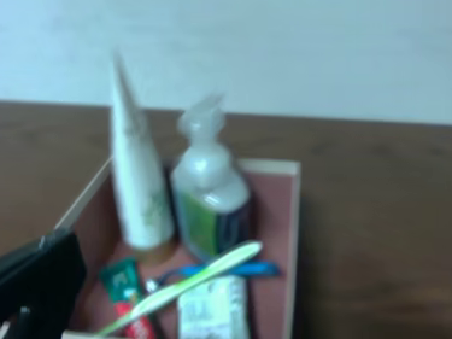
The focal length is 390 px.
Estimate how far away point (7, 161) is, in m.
0.542
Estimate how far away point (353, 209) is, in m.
0.456
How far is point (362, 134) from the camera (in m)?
0.595
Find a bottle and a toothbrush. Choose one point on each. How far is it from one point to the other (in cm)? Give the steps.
Bottle: pixel (210, 186), depth ≈ 32.1 cm
Toothbrush: pixel (236, 256), depth ≈ 33.5 cm
Offset across the image ≈ 6.6 cm
Depth offset = 33.5 − 32.1 = 1.4 cm
Total distance = √(offset across the image² + depth offset²) = √(6.6² + 1.4²) = 6.7 cm
